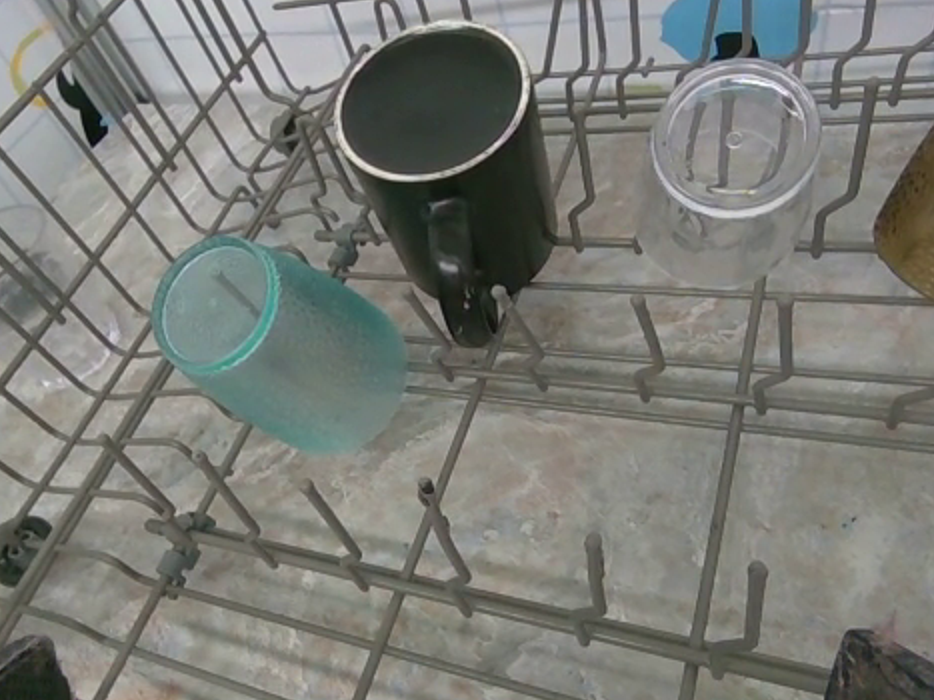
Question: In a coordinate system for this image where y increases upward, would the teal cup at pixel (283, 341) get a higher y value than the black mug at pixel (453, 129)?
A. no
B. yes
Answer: A

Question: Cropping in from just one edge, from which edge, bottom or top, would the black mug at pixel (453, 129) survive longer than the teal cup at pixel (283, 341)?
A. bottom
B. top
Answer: A

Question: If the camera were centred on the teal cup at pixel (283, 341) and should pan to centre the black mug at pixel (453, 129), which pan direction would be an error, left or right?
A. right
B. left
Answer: B

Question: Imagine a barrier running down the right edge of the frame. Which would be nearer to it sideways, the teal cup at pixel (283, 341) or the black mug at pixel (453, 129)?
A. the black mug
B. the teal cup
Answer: A

